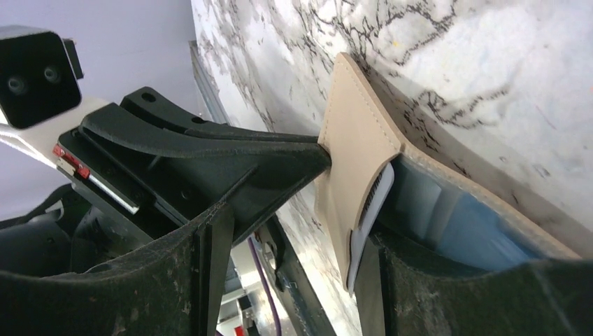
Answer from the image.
**Question:** From the camera's point of view, is pixel (301, 182) or pixel (459, 253) farther away?
**Answer:** pixel (301, 182)

**Question:** From the camera's point of view, is pixel (432, 262) or pixel (330, 197) farther away?
**Answer:** pixel (330, 197)

**Question:** From the camera's point of view, is pixel (267, 320) or pixel (518, 247) farther away?
**Answer:** pixel (267, 320)

**Question:** What depth would a depth sensor at the camera report for pixel (288, 136)?
**Answer:** approximately 15.5 cm

